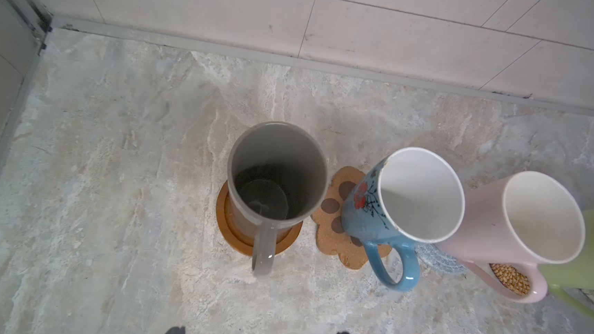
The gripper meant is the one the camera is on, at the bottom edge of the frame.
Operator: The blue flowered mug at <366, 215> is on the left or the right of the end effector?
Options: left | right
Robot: right
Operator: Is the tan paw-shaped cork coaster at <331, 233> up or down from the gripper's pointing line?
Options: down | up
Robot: down
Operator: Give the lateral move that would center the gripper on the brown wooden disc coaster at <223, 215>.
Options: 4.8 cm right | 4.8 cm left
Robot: 4.8 cm left
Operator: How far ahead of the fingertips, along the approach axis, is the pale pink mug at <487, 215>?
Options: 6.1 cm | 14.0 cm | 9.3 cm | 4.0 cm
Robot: 14.0 cm
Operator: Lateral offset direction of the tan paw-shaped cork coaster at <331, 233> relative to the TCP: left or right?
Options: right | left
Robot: right
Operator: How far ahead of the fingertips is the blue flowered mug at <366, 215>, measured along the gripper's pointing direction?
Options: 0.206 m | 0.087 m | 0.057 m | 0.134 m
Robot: 0.134 m
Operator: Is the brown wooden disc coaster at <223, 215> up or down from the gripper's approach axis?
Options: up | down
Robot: down
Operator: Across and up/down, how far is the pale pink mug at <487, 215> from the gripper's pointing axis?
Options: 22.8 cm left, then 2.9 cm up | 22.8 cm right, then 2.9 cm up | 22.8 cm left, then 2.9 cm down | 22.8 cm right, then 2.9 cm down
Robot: 22.8 cm right, then 2.9 cm down
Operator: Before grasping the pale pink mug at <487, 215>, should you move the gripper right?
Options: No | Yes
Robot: Yes
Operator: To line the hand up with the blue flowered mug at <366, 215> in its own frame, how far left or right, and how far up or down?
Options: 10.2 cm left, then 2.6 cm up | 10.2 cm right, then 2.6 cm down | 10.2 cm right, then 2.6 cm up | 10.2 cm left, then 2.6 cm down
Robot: 10.2 cm right, then 2.6 cm down
